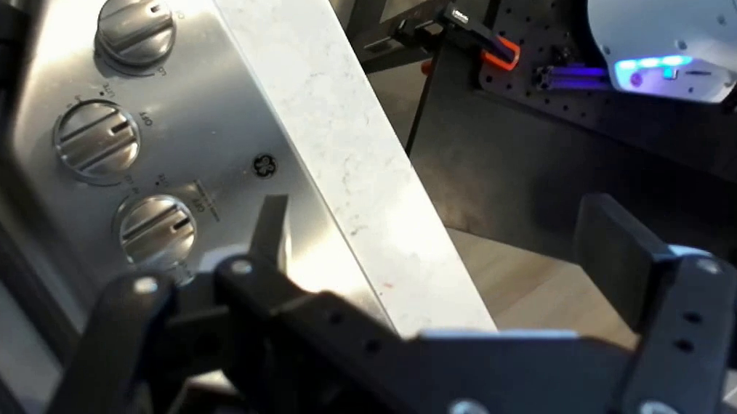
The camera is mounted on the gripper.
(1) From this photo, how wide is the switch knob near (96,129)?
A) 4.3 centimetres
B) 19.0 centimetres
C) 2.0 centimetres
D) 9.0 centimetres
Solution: A
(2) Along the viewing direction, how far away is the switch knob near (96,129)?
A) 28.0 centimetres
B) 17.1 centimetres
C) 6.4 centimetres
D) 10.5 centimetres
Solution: A
